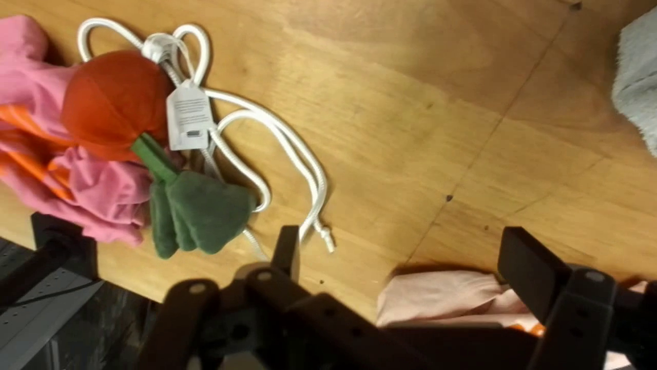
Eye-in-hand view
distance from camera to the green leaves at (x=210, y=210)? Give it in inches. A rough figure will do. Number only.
12

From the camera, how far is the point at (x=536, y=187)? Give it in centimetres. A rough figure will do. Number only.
29

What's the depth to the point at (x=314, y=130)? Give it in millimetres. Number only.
307

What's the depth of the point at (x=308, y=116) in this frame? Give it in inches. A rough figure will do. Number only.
12

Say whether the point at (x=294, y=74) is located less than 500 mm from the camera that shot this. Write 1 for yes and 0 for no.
1

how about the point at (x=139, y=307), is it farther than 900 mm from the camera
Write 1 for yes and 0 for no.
1

